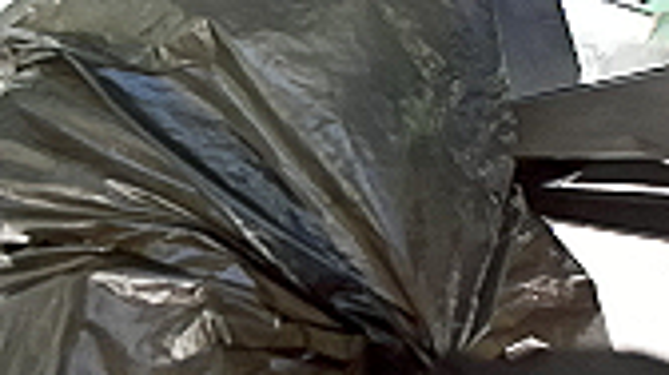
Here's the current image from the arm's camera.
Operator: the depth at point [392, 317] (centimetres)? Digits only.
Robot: 11.9
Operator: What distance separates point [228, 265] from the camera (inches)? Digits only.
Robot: 5.1
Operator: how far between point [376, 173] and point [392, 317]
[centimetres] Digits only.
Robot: 4.8
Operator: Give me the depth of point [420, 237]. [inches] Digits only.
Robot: 4.8
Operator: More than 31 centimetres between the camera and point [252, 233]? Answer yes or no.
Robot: No
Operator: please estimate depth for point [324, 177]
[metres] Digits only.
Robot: 0.123
